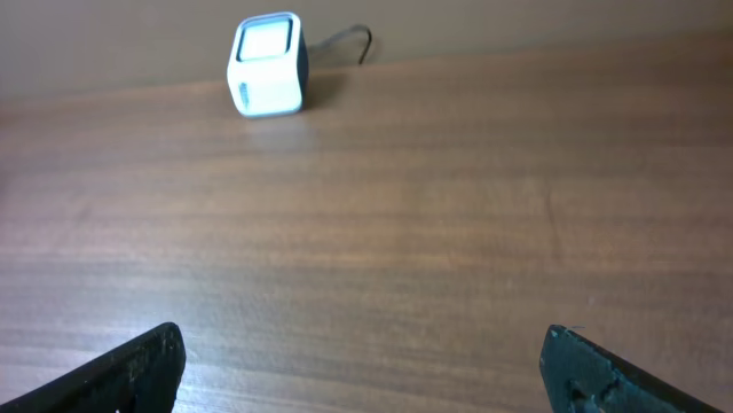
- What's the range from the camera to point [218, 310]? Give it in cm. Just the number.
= 26.4
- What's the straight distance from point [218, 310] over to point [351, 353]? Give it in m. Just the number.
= 0.105
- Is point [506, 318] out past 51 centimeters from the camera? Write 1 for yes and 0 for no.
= 0
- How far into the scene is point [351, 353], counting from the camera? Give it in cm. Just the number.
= 22.5
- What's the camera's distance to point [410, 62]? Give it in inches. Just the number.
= 21.6
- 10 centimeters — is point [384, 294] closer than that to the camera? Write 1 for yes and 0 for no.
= 0
